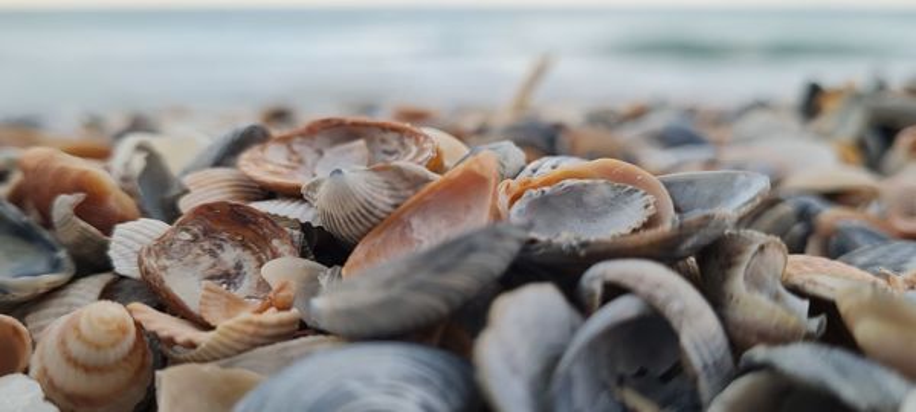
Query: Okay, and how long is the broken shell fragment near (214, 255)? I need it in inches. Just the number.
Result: 1.3
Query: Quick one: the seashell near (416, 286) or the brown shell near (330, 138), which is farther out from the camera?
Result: brown shell
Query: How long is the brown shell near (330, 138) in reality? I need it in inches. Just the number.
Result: 1.9
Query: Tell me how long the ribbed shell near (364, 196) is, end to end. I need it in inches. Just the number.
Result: 1.0
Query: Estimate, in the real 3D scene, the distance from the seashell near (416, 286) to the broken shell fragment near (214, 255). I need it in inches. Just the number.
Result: 2.9
